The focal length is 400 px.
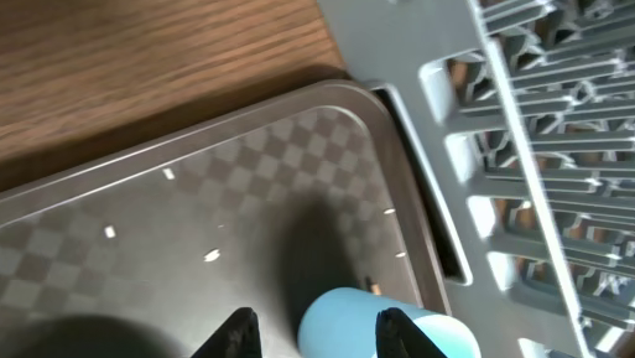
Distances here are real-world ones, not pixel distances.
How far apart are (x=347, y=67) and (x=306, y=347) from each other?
0.565 feet

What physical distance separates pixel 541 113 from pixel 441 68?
0.07 m

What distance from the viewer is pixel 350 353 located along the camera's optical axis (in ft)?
0.61

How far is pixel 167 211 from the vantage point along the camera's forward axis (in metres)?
0.21

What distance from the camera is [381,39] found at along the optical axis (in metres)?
0.22

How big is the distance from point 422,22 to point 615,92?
0.862ft

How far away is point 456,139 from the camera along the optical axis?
0.22m

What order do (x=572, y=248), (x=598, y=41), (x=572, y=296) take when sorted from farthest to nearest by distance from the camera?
(x=598, y=41), (x=572, y=248), (x=572, y=296)

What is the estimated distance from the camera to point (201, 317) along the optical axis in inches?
8.69

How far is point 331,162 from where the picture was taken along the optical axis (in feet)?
0.83

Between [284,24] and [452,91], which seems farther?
[284,24]

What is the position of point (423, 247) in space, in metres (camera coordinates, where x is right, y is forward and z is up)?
(0.074, 0.278, -0.047)

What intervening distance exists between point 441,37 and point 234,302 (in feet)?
0.58

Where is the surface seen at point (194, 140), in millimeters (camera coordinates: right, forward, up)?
(-65, 214, 20)

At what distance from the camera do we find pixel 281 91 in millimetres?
240

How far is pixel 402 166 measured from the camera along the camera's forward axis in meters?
0.26

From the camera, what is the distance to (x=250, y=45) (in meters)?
0.23

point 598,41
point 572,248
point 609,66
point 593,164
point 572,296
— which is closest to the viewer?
point 572,296

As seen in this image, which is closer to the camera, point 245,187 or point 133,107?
point 133,107

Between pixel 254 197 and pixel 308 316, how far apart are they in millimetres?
80

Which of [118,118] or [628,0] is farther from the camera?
[628,0]

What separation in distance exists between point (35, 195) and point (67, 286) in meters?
0.05

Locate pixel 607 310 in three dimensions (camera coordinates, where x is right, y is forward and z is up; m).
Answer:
(0.198, 0.269, -0.090)
